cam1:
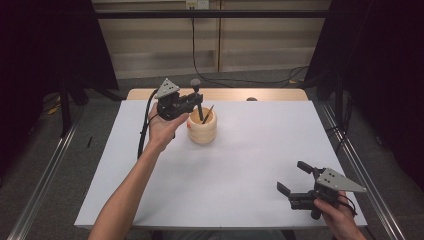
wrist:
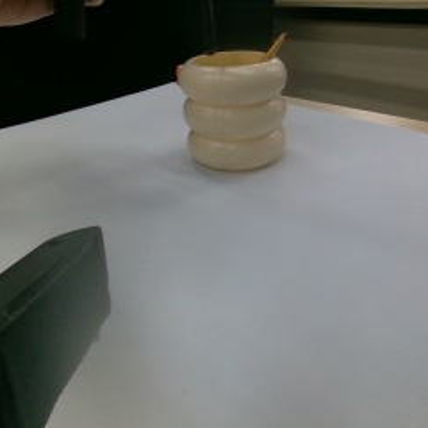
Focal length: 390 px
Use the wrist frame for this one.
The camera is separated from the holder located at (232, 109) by 34.8 centimetres.
